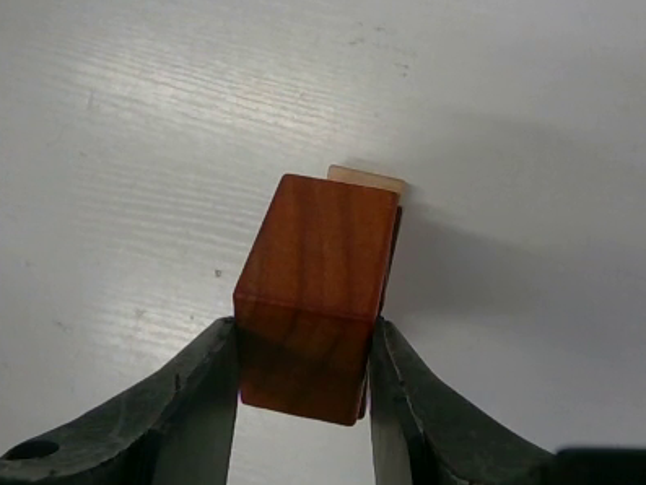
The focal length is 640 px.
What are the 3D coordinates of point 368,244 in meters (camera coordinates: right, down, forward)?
(0.010, 0.001, 0.143)

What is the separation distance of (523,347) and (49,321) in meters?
0.204

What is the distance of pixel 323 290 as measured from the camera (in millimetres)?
133

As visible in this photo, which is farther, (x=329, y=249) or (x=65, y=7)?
(x=65, y=7)

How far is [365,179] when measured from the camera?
0.246 metres

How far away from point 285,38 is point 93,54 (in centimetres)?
8.3

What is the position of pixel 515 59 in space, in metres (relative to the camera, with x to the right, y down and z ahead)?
(0.074, -0.071, 0.248)

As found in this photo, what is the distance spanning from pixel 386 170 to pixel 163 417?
18.5 centimetres

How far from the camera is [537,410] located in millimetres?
256

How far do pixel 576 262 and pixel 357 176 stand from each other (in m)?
0.093

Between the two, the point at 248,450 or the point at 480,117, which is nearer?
the point at 480,117

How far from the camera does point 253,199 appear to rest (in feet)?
0.875

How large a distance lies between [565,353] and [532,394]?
2.1 centimetres

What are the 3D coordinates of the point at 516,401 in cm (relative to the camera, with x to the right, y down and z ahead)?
(7.8, 6.4, 25.7)

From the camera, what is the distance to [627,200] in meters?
0.245

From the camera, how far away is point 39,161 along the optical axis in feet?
0.917

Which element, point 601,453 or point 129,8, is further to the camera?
point 129,8

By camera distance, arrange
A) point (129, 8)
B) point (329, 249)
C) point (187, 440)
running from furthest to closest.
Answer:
1. point (129, 8)
2. point (329, 249)
3. point (187, 440)

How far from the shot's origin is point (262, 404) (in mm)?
153

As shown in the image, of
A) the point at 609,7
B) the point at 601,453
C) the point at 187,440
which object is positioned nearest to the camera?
the point at 601,453

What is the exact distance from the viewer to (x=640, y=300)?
0.247 metres

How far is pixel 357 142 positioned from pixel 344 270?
0.131 meters

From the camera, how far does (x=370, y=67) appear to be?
0.840ft
